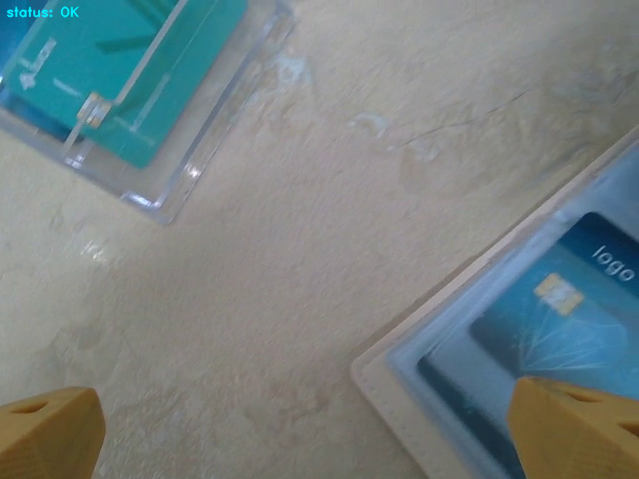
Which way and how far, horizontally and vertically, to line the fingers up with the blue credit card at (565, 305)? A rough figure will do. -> right by 8 centimeters and up by 0 centimeters
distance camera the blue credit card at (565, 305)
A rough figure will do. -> about 12 centimeters
